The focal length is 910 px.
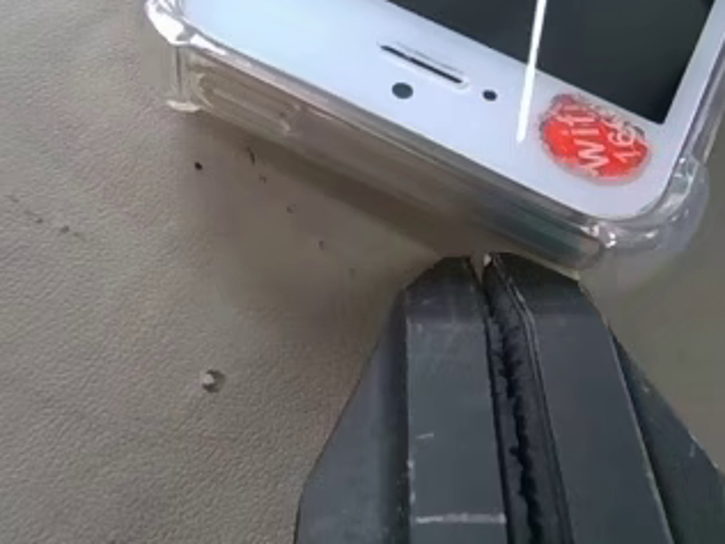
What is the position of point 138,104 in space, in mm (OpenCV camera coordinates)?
(-27, -21, 112)

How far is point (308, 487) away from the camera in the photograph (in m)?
0.06

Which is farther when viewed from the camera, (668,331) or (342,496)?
(668,331)

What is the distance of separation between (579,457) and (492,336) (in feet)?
0.06

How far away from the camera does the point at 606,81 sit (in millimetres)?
101

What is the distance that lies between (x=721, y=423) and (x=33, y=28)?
0.10 meters

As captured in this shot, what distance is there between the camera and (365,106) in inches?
3.60

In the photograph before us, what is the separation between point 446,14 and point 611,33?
0.80 inches

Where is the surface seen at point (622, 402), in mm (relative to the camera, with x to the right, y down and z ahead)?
(19, 10, 67)

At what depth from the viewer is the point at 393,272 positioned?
10.8 cm

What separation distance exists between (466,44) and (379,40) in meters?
0.01

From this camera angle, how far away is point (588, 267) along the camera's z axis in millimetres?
97

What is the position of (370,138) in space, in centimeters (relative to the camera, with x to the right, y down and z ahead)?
(0.1, -1.4, 9.2)

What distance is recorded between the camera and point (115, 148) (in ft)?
0.35

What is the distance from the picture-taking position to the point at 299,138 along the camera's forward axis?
9.4 cm

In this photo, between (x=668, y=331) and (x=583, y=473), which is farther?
(x=668, y=331)

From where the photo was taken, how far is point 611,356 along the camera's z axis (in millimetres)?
72

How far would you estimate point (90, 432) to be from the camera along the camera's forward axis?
9.1 cm

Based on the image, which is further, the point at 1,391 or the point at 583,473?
the point at 1,391

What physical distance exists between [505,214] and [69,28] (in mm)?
61

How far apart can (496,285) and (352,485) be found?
0.03 m
